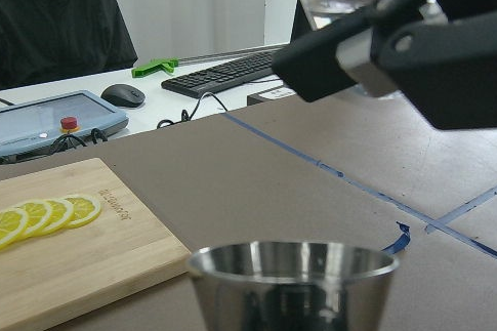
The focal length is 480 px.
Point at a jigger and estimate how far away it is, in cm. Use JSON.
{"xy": [291, 309], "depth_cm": 9.7}
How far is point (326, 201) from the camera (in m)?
0.531
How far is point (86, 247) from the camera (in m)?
0.424
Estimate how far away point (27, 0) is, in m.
1.426
